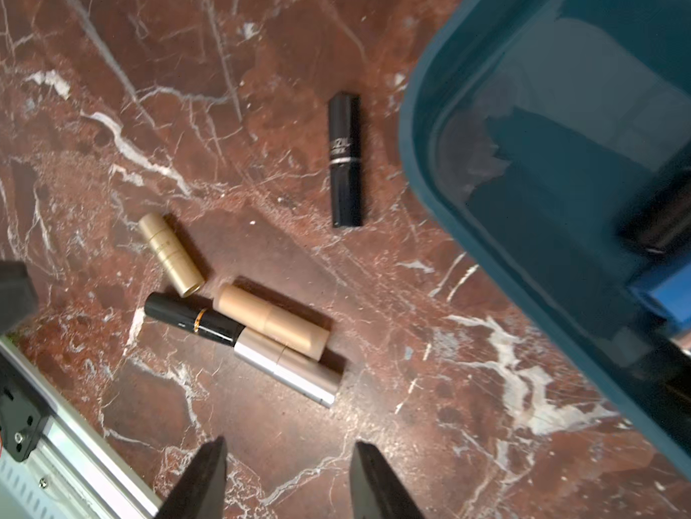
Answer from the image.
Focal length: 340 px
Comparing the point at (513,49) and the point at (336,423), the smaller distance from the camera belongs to the point at (513,49).
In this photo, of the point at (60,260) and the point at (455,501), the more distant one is the point at (60,260).
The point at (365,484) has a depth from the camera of 3 in.
